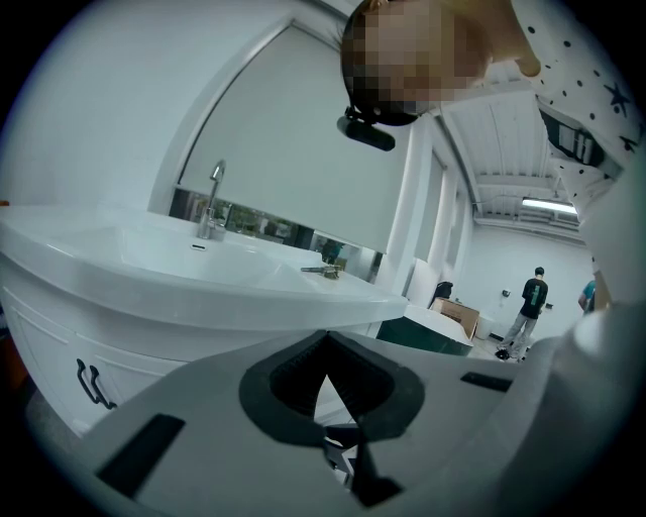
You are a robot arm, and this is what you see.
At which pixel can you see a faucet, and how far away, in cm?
(205, 226), 42.9 cm

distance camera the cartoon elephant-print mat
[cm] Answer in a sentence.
I can't tell, because I don't see any cartoon elephant-print mat.

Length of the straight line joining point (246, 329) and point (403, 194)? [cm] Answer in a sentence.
Taking depth into account, point (246, 329) and point (403, 194) are 153.2 cm apart.

